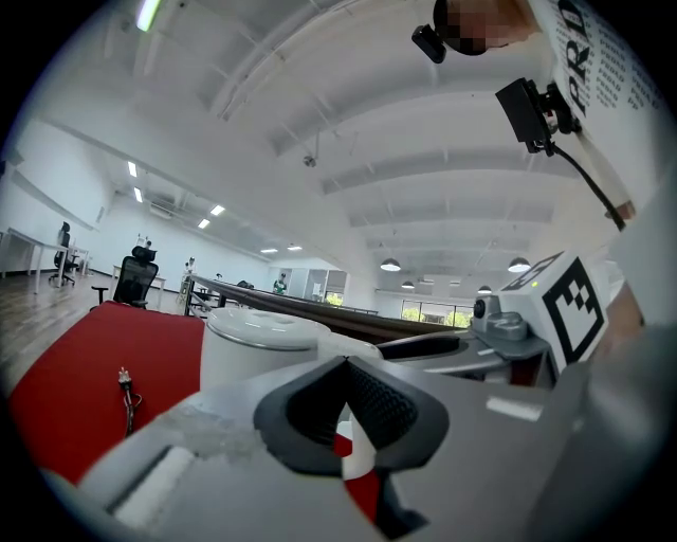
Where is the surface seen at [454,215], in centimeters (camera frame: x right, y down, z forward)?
(261.5, -137.8, 306.0)

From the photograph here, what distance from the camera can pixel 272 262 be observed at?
5.35 metres

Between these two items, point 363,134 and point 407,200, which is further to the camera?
point 407,200

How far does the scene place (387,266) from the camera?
3.57 meters

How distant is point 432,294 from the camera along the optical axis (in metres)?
5.12

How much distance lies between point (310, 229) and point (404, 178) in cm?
214.4

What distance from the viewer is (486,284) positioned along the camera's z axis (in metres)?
4.56

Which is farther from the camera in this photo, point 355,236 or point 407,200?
point 355,236

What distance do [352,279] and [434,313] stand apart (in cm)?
326.4

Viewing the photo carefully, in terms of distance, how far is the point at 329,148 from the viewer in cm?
231.3

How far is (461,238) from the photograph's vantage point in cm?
388.1

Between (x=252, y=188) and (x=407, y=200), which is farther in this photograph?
(x=407, y=200)

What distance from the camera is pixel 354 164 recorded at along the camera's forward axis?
2.62 meters

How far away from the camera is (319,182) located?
126.65 inches

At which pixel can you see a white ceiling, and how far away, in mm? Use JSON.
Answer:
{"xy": [348, 139], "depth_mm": 2084}

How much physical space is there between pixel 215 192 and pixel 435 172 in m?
3.42

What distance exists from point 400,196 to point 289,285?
4.10 metres

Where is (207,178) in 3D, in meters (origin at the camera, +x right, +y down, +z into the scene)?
(-1.789, -1.322, 1.594)
